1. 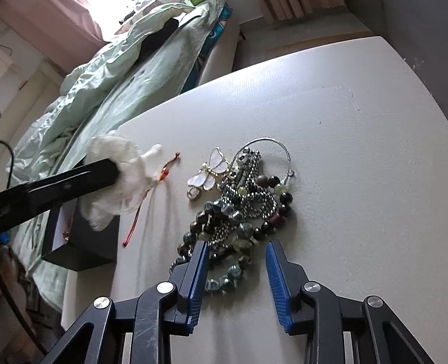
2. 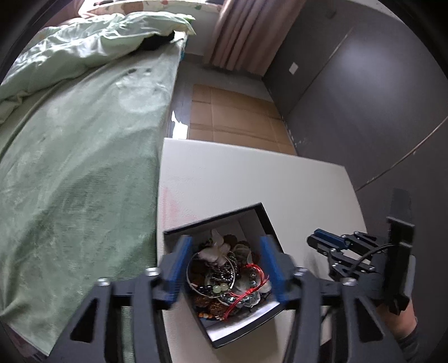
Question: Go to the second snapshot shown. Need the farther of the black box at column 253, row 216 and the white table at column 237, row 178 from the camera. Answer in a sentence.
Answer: Between the black box at column 253, row 216 and the white table at column 237, row 178, the one lying at greater depth is the white table.

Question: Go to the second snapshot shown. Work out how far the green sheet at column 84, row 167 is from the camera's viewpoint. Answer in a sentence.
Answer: The camera sees the green sheet at column 84, row 167 at a depth of 17.8 cm.

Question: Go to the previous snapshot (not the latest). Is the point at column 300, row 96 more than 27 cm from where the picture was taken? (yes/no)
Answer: No.

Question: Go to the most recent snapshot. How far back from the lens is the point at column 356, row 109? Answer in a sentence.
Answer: The camera sees the point at column 356, row 109 at a depth of 57.8 cm.

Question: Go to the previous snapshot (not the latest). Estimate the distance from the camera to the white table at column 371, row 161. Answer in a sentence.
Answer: From where the picture was taken, the white table at column 371, row 161 is about 11.0 cm away.

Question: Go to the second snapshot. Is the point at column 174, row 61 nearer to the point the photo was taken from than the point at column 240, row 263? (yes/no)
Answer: No.

